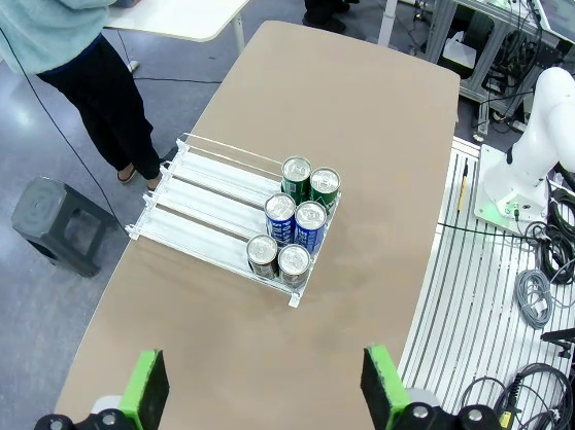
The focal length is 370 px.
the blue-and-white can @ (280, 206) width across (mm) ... 44
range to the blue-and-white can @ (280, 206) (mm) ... 606
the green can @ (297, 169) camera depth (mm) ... 630
